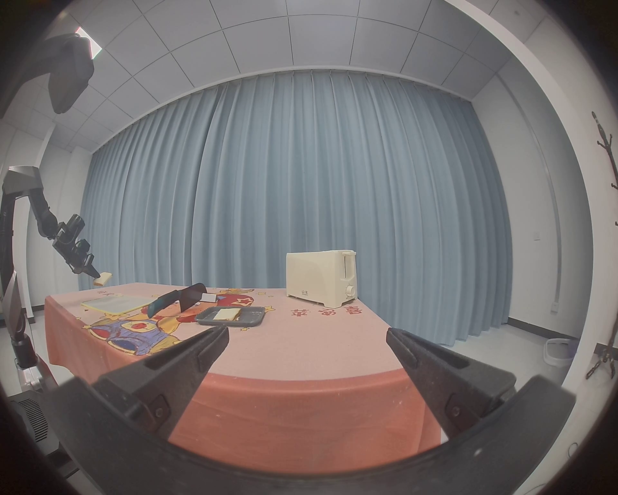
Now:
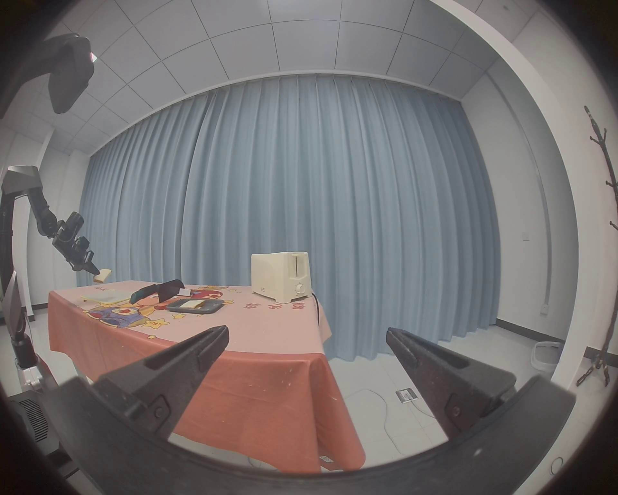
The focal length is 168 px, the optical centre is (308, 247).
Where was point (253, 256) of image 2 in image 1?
[289, 255]
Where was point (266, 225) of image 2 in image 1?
[285, 223]
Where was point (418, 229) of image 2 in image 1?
[438, 228]
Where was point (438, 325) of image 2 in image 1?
[456, 324]
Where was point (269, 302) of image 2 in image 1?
[317, 307]
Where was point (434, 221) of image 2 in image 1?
[452, 220]
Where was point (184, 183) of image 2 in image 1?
[195, 179]
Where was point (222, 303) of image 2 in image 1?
[263, 310]
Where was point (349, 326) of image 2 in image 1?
hidden
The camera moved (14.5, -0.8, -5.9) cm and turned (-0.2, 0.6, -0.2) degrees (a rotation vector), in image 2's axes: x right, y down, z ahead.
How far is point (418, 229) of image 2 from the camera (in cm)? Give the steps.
Same point in image 1: (438, 228)
Lens distortion: too large to triangulate
Depth by eye ≈ 124.7 cm
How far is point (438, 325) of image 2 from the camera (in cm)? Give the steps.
Same point in image 1: (456, 324)
Lens distortion: too large to triangulate
Depth by eye ≈ 120.4 cm
